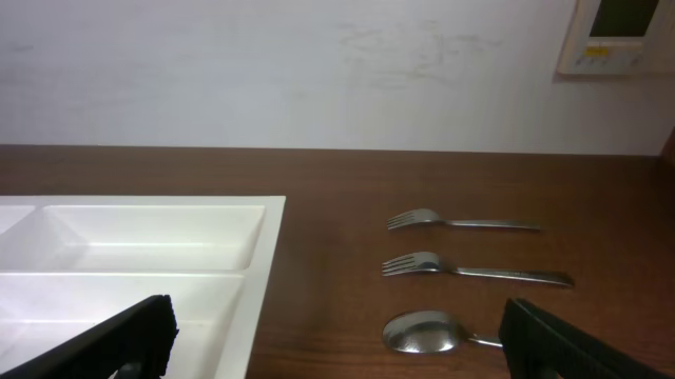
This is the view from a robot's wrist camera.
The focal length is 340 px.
What's the camera's distance to the surface at x=357, y=305, in cm? Number only.
=> 31.0
Quick one: depth of the surface at x=128, y=47, in cm? Number only.
=> 54.8
What's the camera depth reading for the surface at x=187, y=333, in cm? Number only.
=> 28.4
the depth at the surface at x=66, y=327, in cm? Number only.
=> 28.9
What's the 3D distance the surface at x=357, y=305 to the surface at x=112, y=181, in cm? Number only.
=> 42.2
How far is the surface at x=55, y=63 from me, looking through this camera, in cm? Number only.
=> 56.2
Find the depth of the surface at x=322, y=139. Report lengths in cm. Number only.
=> 61.0
